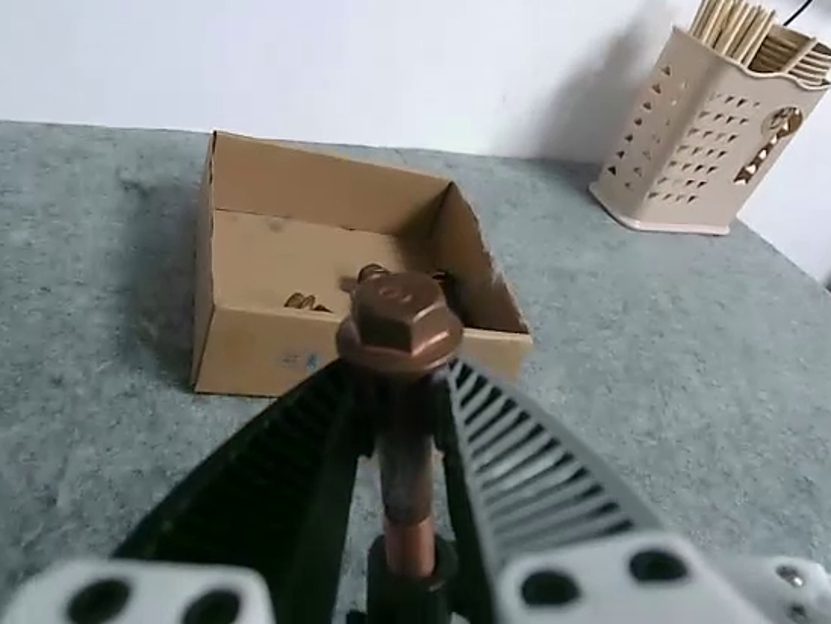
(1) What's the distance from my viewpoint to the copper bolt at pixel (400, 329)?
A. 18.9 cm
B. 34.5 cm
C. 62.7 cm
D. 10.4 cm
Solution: D
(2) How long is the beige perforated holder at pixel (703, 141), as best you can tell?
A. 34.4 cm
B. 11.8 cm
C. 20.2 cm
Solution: C
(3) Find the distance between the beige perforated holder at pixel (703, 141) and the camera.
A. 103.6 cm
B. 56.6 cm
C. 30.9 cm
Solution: B
